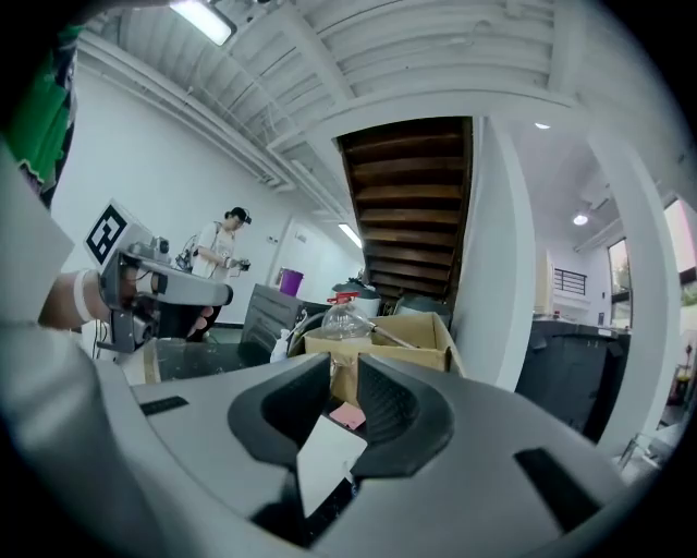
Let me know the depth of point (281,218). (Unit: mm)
2672mm
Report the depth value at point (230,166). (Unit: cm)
177.8cm
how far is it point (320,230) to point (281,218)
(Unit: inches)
41.2in
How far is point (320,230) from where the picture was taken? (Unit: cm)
356.0cm
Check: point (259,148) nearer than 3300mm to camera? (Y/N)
Y
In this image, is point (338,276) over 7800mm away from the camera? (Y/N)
N
